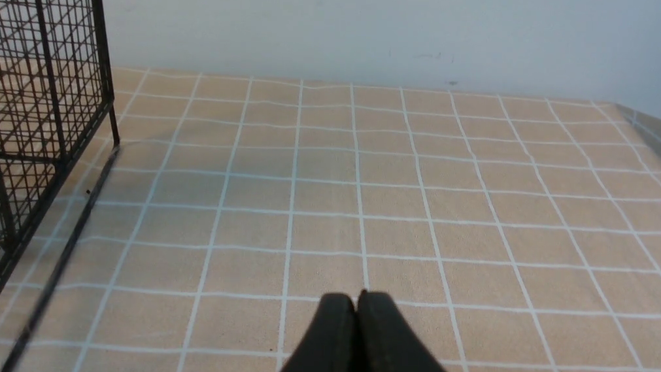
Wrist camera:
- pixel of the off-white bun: Not in this picture
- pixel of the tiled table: <429, 199>
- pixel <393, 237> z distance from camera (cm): 43.8
